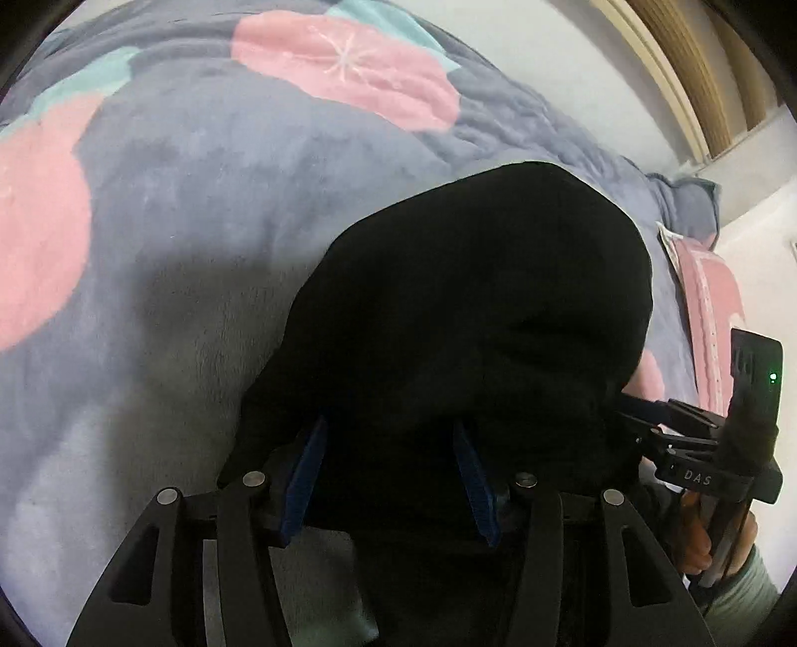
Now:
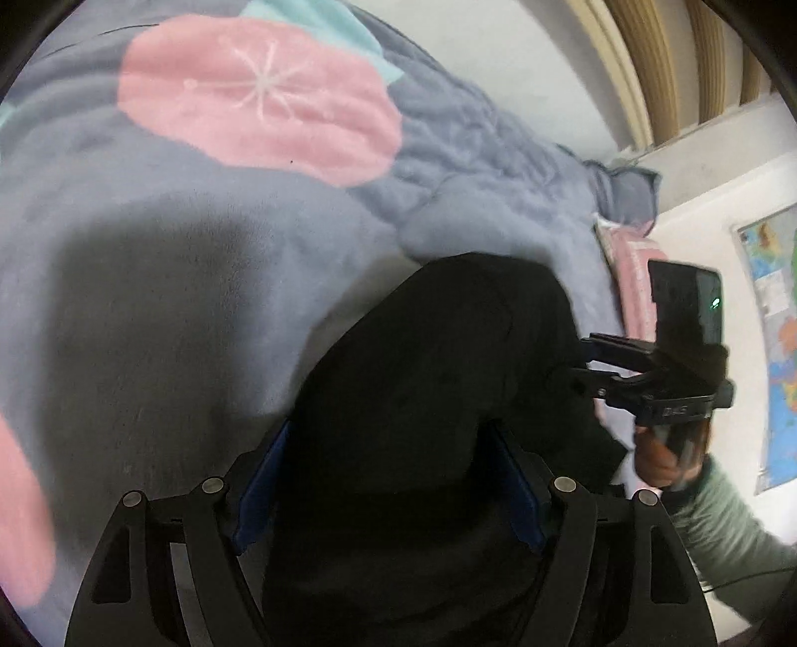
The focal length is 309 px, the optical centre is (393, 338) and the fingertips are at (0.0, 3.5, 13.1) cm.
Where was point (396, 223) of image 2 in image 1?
[451, 164]
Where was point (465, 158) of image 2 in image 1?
[520, 137]
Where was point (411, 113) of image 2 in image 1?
[468, 94]
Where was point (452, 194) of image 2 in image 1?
[505, 156]
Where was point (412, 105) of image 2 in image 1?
[467, 87]
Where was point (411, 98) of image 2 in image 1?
[467, 83]
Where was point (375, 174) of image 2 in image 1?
[435, 128]
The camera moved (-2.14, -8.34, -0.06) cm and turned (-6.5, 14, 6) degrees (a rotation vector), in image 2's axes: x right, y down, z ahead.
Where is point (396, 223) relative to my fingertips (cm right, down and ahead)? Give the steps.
Same point in image 1: (451, 164)
Lens distortion: too large to triangulate
Depth by eye ≈ 19.0 cm
Right of the camera ≈ 0.2 cm
Down from the camera ≈ -7.4 cm
From the fingertips = (right, down, depth) − fingertips = (0.2, -7.4, 19.0) − (0.0, 3.5, 13.1) = (0.2, -10.9, 5.9) cm
Between the fingers? no
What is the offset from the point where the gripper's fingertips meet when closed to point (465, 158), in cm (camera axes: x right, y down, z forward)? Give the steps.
Same point in image 1: (520, 137)
Lens distortion: too large to triangulate
Depth by eye ≈ 26.1 cm
Right of the camera ≈ 7.1 cm
Down from the camera ≈ -17.8 cm
From the fingertips = (right, down, depth) − fingertips = (7.1, -17.8, 26.1) − (0.0, 3.5, 13.1) = (7.1, -21.3, 13.0) cm
Between the fingers? no
